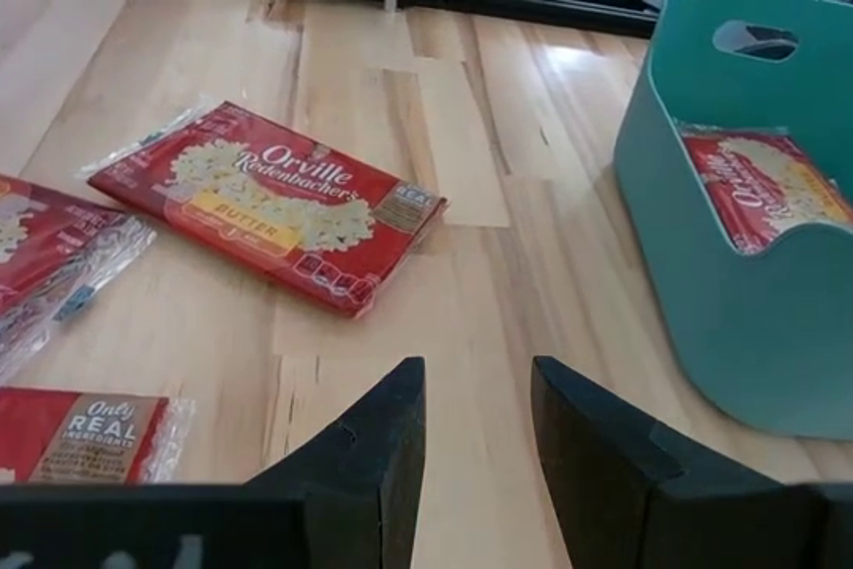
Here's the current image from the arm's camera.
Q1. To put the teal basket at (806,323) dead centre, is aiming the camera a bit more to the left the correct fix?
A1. No.

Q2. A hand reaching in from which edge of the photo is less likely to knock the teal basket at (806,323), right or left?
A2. Left.

